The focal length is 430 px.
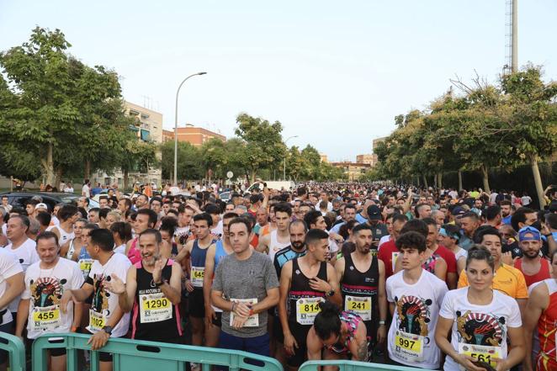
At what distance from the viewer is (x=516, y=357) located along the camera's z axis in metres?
3.20

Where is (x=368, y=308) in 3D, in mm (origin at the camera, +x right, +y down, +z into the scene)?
(908, 1233, 4289)

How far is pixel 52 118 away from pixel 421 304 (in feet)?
65.2

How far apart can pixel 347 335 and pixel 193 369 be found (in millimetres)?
2062

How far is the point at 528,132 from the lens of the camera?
1572 cm

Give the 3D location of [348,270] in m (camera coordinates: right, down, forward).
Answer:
(0.72, 0.87, 4.36)

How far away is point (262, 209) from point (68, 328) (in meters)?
4.08

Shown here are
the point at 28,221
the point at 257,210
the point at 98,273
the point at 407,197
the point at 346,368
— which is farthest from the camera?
the point at 407,197

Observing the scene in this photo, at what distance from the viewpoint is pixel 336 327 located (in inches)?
136

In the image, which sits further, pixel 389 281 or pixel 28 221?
pixel 28 221

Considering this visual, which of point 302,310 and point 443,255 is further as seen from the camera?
point 443,255

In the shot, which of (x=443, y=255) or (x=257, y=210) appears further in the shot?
(x=257, y=210)

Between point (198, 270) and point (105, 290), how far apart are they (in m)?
1.40

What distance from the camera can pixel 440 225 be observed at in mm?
6457

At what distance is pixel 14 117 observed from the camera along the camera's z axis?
1958 centimetres

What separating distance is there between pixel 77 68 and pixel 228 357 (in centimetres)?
2486

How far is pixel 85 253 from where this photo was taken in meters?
5.73

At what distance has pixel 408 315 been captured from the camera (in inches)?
146

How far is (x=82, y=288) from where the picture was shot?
167 inches

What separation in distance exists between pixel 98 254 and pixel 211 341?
1756 mm

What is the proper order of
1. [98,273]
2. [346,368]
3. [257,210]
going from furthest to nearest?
1. [257,210]
2. [98,273]
3. [346,368]

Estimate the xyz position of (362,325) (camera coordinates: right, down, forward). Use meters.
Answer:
(0.72, 1.20, 3.66)

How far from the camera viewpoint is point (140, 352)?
133 inches
